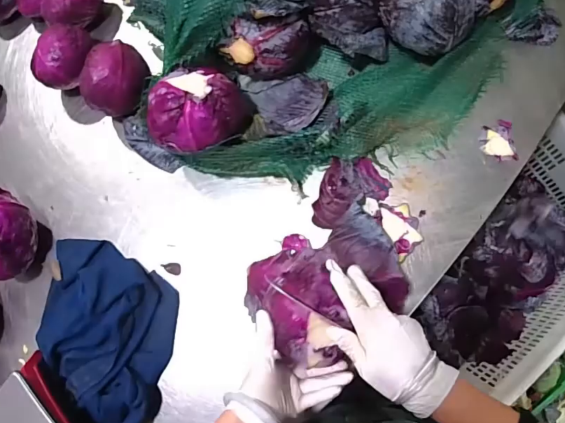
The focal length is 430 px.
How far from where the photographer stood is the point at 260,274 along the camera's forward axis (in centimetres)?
54.5

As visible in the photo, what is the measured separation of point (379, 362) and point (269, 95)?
0.397 m

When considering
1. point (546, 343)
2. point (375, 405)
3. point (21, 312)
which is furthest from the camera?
point (546, 343)

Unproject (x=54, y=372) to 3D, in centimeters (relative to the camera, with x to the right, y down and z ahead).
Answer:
(-33.5, 23.4, 53.3)

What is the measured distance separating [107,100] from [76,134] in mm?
130

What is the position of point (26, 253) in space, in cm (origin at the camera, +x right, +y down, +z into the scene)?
(-37.3, 6.0, 54.6)

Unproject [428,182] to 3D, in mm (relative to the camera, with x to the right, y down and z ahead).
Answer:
(197, -40, 559)

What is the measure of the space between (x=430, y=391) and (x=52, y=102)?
71.1 cm

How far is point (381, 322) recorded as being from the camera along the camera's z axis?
386 mm

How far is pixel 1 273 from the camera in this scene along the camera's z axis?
1.691 ft

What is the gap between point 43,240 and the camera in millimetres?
597

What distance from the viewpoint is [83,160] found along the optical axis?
62.4cm

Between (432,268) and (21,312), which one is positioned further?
(21,312)

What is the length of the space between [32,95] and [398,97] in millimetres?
621

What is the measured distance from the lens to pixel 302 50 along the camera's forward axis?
561 millimetres

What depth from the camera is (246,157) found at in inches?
21.37

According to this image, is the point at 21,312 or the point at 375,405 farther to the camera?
the point at 21,312

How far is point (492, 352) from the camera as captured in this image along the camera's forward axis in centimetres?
84.2

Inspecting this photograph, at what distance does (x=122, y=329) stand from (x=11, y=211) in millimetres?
234

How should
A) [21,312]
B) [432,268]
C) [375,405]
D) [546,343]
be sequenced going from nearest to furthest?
[375,405] → [432,268] → [21,312] → [546,343]

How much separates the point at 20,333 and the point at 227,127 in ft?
1.538

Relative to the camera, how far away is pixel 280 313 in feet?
1.447
